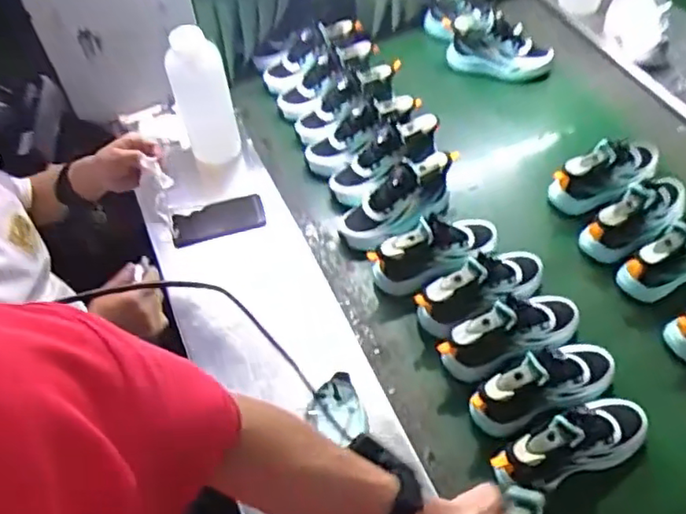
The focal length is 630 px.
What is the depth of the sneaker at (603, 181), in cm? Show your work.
Edges: (551, 205), (653, 145)
Actual span across the view: about 20.5 cm
Span in pixels = sqrt((653 - 551)^2 + (205 - 145)^2) = 118 px
Depth = focal length * actual span / span in pixels = 630 * 20.5 / 118 = 109.4 cm
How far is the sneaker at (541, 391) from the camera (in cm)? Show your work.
Edges: (470, 417), (611, 354)
Actual span across the view: about 21.0 cm
Span in pixels = sqrt((611 - 470)^2 + (417 - 354)^2) = 154 px
Depth = focal length * actual span / span in pixels = 630 * 21.0 / 154 = 85.9 cm
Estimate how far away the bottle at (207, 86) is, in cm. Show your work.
Edges: (183, 25), (219, 165)
Actual span across the view: about 26.9 cm
Span in pixels = sqrt((219 - 183)^2 + (165 - 25)^2) = 145 px
Depth = focal length * actual span / span in pixels = 630 * 26.9 / 145 = 116.9 cm
